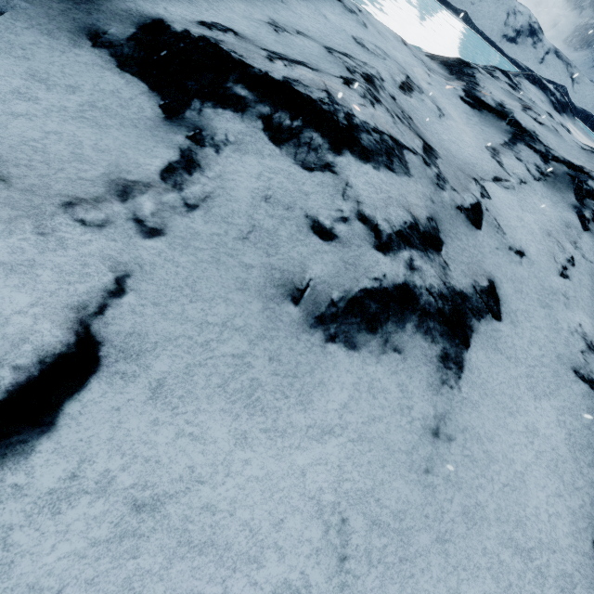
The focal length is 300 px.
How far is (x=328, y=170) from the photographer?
291 cm

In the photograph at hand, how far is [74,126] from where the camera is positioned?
2154mm

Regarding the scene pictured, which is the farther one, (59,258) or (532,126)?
(532,126)

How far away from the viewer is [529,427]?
2875 mm

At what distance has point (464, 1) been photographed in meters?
27.2

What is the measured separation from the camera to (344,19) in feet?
22.0

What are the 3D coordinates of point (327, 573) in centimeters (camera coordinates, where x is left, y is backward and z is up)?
(-16, -157, -146)

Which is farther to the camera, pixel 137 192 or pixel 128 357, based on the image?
pixel 137 192

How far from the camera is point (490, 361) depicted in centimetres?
307

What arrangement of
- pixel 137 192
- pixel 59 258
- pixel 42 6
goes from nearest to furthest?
pixel 59 258 < pixel 137 192 < pixel 42 6

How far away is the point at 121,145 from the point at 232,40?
6.68 feet

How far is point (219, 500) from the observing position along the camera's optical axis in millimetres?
1496

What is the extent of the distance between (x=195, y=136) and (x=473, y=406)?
3.37m

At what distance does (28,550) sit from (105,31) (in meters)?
3.80

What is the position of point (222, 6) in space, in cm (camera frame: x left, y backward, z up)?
(97, -384, 376)

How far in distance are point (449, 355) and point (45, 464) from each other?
2.93 meters

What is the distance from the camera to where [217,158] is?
2465 mm

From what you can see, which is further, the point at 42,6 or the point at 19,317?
the point at 42,6

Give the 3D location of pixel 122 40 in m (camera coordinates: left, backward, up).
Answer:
(1.60, -2.71, 2.34)

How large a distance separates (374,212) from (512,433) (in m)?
2.44

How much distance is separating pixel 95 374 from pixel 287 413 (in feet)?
3.51

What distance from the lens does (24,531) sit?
117cm

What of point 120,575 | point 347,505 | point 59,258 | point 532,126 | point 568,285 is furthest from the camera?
point 532,126
